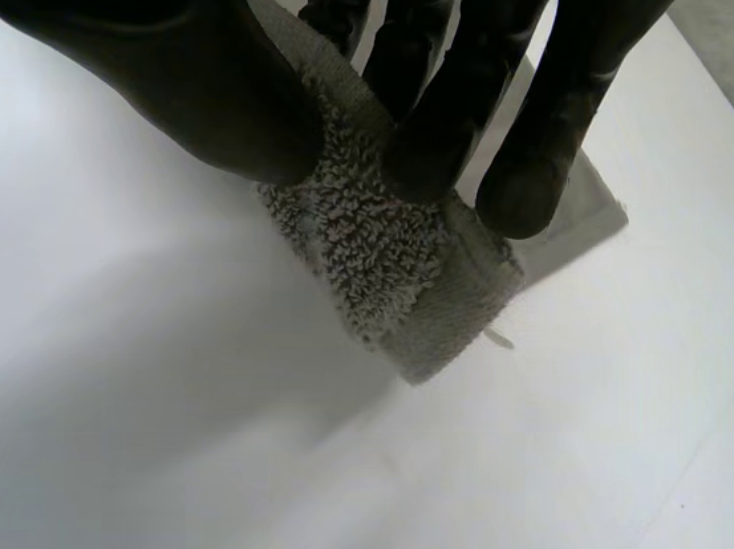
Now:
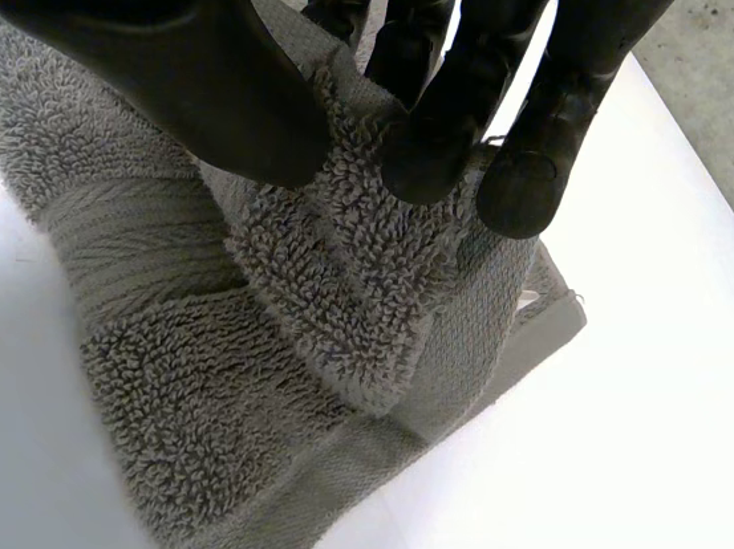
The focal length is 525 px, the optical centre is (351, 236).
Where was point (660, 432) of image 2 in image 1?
[680, 313]
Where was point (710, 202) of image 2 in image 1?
out of view
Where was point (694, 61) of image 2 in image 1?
[727, 24]
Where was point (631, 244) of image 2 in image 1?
[662, 185]
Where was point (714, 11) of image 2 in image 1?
out of view
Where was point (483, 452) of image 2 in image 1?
[557, 314]
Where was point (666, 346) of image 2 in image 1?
[689, 257]
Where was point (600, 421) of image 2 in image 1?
[635, 302]
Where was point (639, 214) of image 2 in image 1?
[670, 161]
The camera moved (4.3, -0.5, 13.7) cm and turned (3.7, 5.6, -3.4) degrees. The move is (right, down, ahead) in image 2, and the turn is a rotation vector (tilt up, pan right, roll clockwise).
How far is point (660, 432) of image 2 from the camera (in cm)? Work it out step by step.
Match in image 1: (680, 313)
Lens distortion: small
Corrected for the turn = (680, 313) rotated by (-3.7, -5.6, 3.4) degrees = (610, 360)
Shift in y = 360 - 432 = -72 px
Pixels from centre = 360 - 236 = 124 px
Depth = (focal length * move down - pixels from centre * move ahead) / shift = (525 * (-0.5) - 124 * 13.7) / (-72) = (-262.5 - 1698.8) / (-72) = -1961.3 / (-72) = 27.2 cm
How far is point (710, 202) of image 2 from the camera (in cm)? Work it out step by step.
Match in image 1: out of view, so can't triangulate
Estimated depth ~ 49.3 cm
